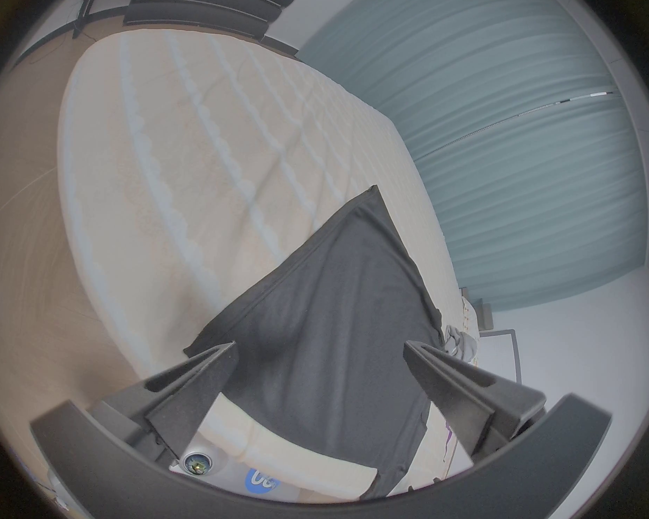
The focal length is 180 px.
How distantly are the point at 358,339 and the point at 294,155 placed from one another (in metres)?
0.27

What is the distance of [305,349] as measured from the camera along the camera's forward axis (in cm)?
17.1

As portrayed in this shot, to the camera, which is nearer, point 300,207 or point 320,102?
point 300,207

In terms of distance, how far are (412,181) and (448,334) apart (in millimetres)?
721

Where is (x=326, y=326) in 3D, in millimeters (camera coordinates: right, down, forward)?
(2, 76, 201)

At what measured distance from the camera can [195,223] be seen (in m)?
0.13

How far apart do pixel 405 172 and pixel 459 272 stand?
1363mm

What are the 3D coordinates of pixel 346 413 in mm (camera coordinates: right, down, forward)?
(29, 195, 187)

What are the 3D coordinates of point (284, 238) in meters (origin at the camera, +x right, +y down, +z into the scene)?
(-0.043, -0.022, 0.194)

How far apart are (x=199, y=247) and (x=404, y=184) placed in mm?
711

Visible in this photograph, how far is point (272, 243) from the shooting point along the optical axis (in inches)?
7.17

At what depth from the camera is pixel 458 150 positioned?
1058 millimetres

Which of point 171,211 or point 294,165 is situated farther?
point 294,165

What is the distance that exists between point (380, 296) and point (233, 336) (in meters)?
0.24

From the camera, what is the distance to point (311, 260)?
0.21 m

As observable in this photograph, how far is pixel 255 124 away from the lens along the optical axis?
0.641 feet

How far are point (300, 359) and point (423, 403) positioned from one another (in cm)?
46.6

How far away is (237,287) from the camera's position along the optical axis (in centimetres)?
14.7

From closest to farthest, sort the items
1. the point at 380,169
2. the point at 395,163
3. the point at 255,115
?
the point at 255,115 → the point at 380,169 → the point at 395,163

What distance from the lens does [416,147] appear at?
1.22 metres

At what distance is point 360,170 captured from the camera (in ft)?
1.23

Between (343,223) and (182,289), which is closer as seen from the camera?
(182,289)

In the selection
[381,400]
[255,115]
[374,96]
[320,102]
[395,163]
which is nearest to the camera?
[255,115]
